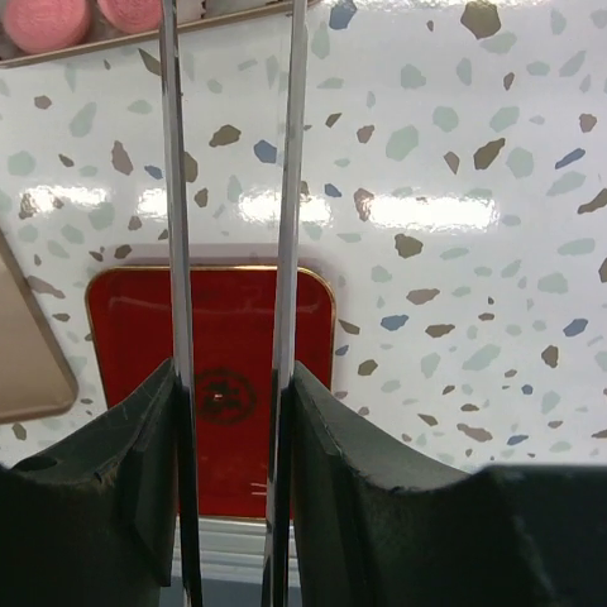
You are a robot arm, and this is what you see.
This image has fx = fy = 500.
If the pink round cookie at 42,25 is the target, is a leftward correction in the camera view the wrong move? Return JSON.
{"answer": "no"}
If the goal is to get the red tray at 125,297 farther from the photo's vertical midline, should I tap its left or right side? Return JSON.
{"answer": "right"}
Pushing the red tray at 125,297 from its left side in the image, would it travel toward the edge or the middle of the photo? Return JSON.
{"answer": "the middle"}
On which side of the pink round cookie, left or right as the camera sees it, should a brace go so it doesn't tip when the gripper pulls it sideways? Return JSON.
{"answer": "right"}
